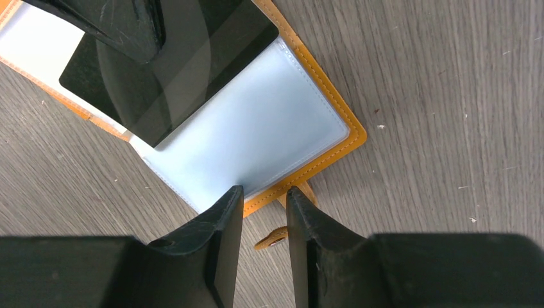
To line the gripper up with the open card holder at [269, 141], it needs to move 0.4 cm right.
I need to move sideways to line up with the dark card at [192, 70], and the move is 3.0 cm left.
